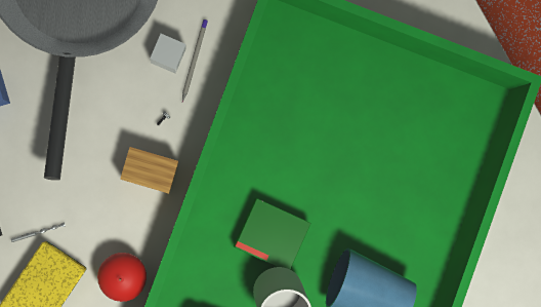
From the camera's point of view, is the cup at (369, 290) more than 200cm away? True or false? false
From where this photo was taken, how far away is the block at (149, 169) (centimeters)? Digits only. 108.8
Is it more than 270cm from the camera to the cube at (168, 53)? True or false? false
